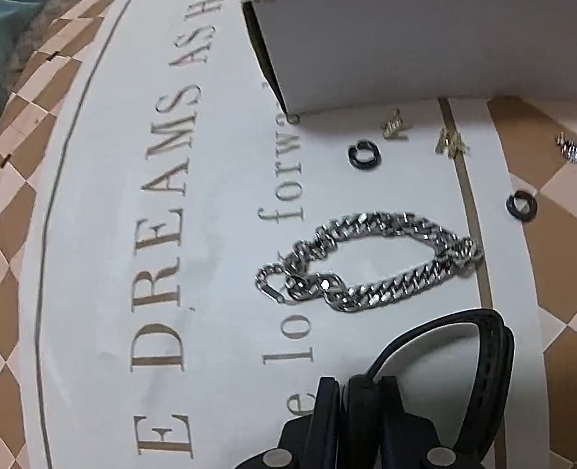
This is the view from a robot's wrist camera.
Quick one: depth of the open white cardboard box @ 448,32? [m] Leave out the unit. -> 0.119
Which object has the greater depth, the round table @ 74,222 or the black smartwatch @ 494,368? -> round table
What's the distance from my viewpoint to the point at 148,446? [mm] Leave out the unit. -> 132
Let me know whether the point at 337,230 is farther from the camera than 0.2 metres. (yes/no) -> no
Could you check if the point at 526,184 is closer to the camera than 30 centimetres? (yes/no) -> yes
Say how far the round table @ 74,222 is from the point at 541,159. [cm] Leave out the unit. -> 24.2
